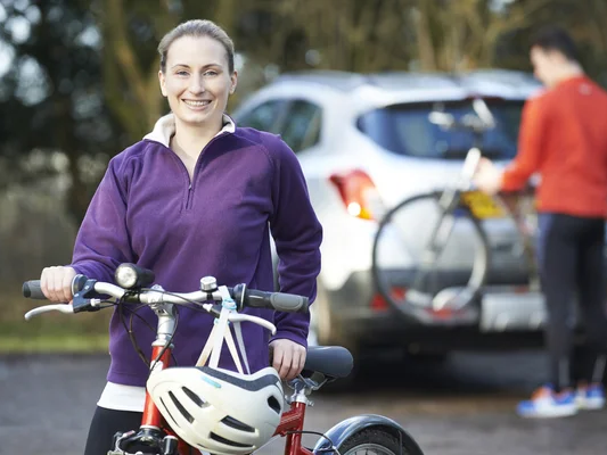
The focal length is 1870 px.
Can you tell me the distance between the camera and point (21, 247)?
2983 centimetres

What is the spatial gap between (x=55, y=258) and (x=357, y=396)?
60.1 ft

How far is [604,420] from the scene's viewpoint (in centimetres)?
1074

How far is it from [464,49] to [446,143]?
11.8m

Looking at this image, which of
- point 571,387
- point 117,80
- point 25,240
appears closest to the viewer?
point 571,387

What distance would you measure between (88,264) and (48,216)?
2584cm

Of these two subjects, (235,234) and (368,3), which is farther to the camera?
(368,3)

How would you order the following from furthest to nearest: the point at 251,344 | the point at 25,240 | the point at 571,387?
the point at 25,240, the point at 571,387, the point at 251,344

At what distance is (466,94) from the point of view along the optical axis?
11.9 metres

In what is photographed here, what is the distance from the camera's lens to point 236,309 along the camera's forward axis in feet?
14.4

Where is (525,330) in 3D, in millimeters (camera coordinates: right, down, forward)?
(1384, 643, 11670)

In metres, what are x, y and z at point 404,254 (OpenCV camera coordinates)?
(0.62, 0.16, 11.46)

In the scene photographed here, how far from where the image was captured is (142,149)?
499 centimetres

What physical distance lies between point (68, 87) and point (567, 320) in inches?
670

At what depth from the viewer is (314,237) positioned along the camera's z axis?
17.0 feet

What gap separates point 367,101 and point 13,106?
15415mm

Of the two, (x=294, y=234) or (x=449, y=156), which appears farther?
(x=449, y=156)

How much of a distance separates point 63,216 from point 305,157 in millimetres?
19045

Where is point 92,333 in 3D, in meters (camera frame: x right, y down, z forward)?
(-2.23, 1.13, 19.83)

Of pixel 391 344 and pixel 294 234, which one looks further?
pixel 391 344

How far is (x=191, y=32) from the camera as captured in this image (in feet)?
15.9

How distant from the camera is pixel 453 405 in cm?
1156

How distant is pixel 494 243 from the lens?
454 inches
